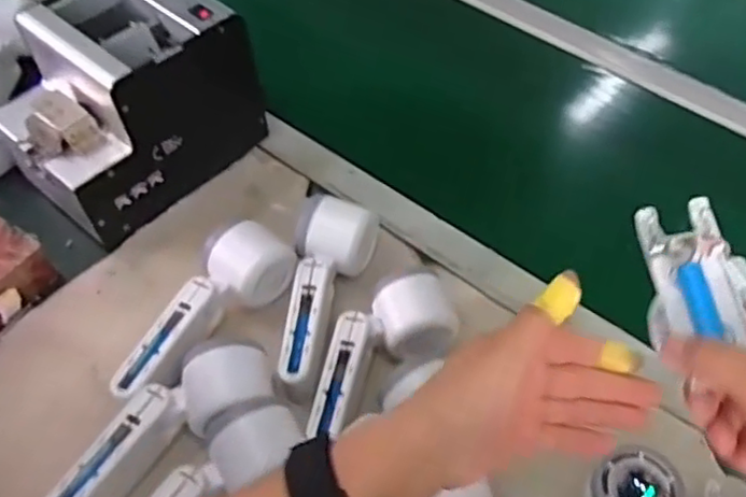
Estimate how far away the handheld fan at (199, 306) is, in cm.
53.3
